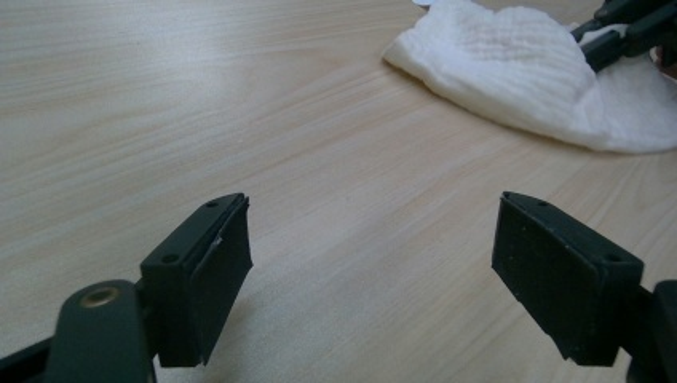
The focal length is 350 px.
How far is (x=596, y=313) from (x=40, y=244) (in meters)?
0.16

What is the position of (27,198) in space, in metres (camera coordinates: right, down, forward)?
(-0.111, 0.002, 0.123)

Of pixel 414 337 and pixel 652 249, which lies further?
pixel 652 249

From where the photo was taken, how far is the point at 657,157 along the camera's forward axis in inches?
9.27

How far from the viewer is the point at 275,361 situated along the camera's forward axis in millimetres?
113

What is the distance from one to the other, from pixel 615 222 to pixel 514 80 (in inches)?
3.94

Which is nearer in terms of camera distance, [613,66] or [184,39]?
[184,39]

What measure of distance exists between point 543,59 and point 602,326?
21.0 centimetres

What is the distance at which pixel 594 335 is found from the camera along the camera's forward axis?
66 millimetres

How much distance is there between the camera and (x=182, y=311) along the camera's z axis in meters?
0.06

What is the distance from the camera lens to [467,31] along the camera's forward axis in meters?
0.25

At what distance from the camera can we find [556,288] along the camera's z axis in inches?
2.92

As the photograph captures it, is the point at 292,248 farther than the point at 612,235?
No

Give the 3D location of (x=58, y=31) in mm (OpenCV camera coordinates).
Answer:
(-139, -80, 170)

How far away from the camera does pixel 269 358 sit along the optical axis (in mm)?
113

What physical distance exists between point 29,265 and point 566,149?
27.0cm

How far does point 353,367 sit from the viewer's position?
0.386 ft
